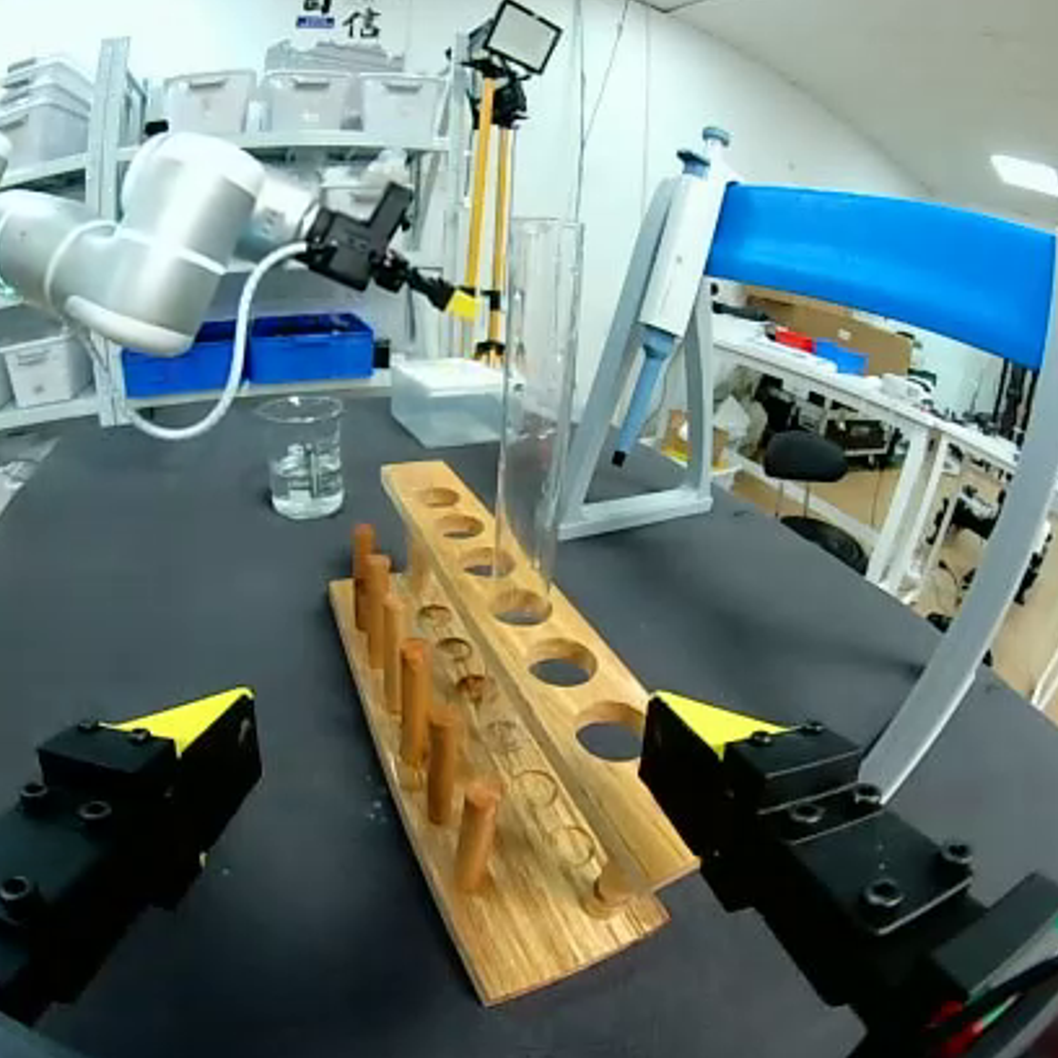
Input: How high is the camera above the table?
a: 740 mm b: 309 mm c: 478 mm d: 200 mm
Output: d: 200 mm
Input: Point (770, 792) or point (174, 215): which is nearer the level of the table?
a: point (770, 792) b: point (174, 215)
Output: a: point (770, 792)
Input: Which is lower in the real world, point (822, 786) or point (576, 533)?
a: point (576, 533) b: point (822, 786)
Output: a: point (576, 533)
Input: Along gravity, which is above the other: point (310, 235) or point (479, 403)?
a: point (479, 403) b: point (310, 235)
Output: b: point (310, 235)
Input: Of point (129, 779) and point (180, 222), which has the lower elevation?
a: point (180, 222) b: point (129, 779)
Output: b: point (129, 779)
